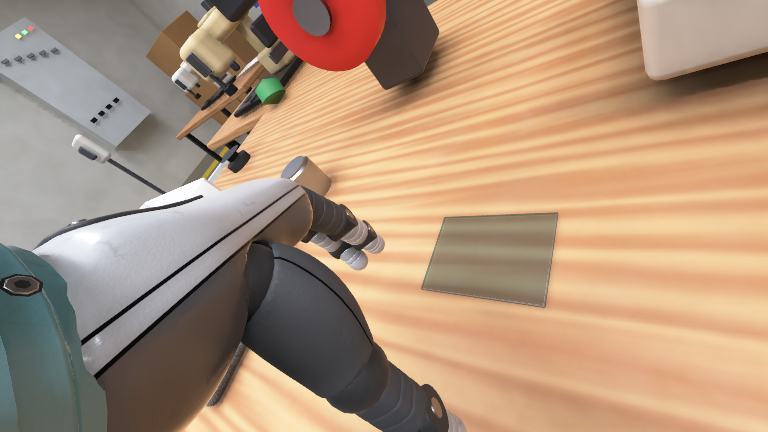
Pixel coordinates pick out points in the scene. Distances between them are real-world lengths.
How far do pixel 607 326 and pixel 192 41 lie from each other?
1.66m

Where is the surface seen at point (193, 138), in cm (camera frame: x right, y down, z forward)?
(-212.3, -86.4, 347.9)

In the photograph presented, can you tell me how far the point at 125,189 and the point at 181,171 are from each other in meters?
0.82

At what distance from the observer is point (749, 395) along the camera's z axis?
137 mm

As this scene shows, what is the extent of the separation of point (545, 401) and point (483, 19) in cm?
54.6

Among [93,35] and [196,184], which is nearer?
[196,184]

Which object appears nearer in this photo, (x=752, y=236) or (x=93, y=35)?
(x=752, y=236)

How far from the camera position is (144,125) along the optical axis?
16.185ft

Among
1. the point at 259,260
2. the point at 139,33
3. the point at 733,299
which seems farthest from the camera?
the point at 139,33

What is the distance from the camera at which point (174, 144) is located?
17.142 feet

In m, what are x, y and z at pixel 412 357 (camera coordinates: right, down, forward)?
(0.022, 0.109, 0.241)

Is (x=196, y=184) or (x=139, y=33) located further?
(x=139, y=33)

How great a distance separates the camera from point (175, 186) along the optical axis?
17.018 feet

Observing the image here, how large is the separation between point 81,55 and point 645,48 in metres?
6.53

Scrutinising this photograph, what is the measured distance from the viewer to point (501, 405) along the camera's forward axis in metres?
0.19

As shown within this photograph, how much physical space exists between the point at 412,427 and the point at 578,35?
0.42 meters

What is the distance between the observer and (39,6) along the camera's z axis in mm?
4165

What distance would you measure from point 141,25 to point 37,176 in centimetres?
279.0

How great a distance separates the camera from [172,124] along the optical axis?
5.23m

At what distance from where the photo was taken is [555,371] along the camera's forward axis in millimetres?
182

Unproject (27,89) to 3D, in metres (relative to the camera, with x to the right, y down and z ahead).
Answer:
(-4.401, -1.562, 3.855)

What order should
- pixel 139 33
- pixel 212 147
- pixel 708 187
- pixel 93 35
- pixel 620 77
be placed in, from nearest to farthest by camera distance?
1. pixel 708 187
2. pixel 620 77
3. pixel 212 147
4. pixel 93 35
5. pixel 139 33

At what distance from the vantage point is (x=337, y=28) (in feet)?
1.24
